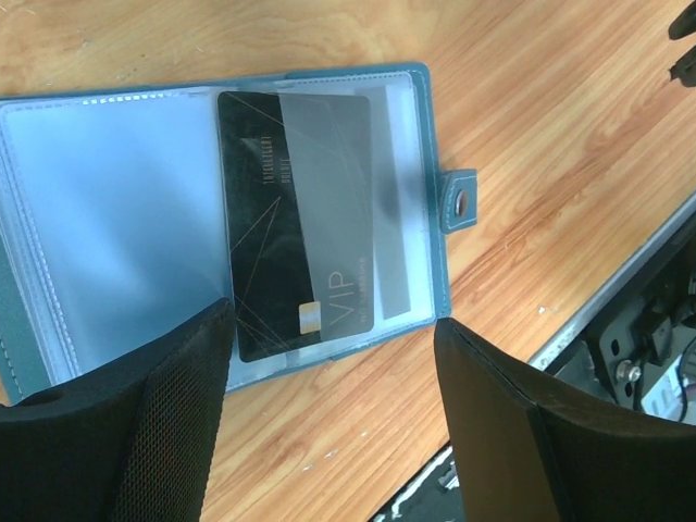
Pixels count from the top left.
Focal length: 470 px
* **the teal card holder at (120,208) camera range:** 13 centimeters
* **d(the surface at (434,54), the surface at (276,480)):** 18 centimeters
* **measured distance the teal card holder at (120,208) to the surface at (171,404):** 6 centimeters
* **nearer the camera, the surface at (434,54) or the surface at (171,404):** the surface at (171,404)
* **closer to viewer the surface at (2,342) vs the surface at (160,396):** the surface at (160,396)
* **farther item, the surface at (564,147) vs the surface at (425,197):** the surface at (564,147)
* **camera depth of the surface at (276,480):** 18 centimeters
